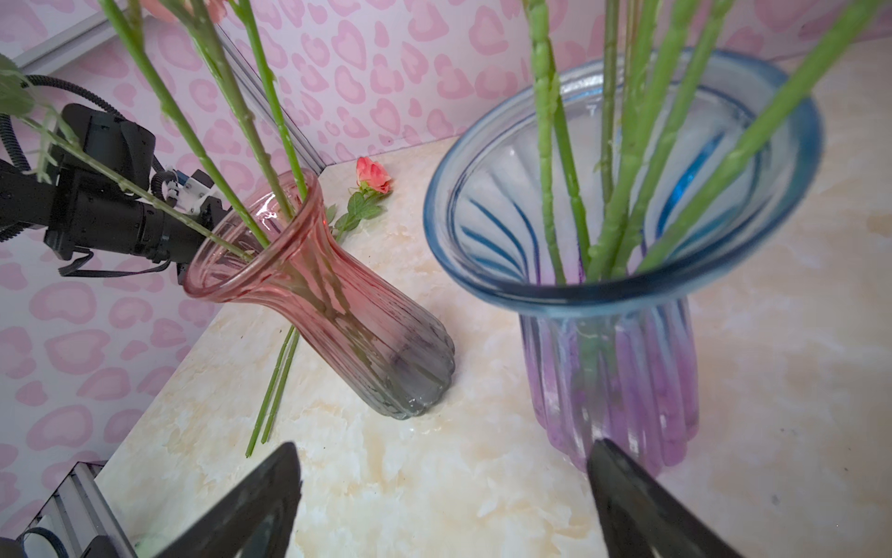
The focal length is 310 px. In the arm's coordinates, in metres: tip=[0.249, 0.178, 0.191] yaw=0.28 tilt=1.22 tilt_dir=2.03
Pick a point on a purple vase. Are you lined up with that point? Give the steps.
Purple vase: pixel (613, 368)
Spot straight below the gripper: (556, 519)
Error right in the picture: about 0.058 m
Error up in the picture: about 0.034 m
Picture right, in the arm's axes = (cos(yaw), sin(yaw)) = (cos(0.28), sin(0.28)) = (0.961, 0.276)
Picture up, in the arm's axes = (-sin(yaw), cos(yaw)) = (-0.276, 0.961)
Move = error right * picture right + error up * picture up = 0.058 * (0.961, 0.276) + 0.034 * (-0.276, 0.961) = (0.046, 0.049) m
Goal = tip + move = (0.249, 0.178) + (0.046, 0.049) = (0.295, 0.227) m
Distance to move = sqrt(0.046^2 + 0.049^2) = 0.067 m
Lined up (within 0.02 m)? 0.067 >= 0.02, so no
